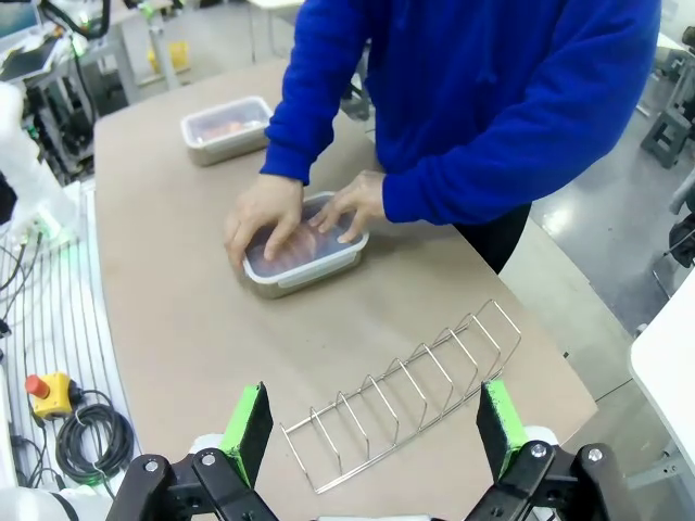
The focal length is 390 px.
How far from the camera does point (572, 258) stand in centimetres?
177.9

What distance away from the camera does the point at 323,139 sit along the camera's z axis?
594 mm

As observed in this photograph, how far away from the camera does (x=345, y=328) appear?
0.56m

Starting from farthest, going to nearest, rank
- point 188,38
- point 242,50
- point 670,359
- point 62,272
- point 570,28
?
point 188,38
point 242,50
point 62,272
point 670,359
point 570,28

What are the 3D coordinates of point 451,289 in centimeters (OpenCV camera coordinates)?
(16.2, 2.9, 60.0)

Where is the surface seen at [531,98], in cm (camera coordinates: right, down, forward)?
(22.4, -21.1, 41.1)

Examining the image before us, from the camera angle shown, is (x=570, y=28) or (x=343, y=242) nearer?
(x=570, y=28)

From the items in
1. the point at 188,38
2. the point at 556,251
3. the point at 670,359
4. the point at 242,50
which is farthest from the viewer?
the point at 188,38

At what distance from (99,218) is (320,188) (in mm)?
459

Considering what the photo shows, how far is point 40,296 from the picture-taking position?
2.372 ft

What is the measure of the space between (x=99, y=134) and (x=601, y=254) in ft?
7.44

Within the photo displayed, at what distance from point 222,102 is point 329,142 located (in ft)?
1.59

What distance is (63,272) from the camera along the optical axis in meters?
0.77

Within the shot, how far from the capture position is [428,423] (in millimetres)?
475

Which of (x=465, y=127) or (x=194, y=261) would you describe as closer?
(x=465, y=127)

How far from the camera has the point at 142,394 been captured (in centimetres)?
49.0

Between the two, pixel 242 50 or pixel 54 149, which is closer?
pixel 54 149

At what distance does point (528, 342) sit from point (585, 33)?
17.17 inches

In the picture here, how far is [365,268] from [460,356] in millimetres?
203

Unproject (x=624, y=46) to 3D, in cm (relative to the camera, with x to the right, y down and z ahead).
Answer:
(30.5, -24.7, 30.1)

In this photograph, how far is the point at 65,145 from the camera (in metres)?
1.96

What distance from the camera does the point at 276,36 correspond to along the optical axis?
320.5cm

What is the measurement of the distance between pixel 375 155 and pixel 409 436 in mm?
549
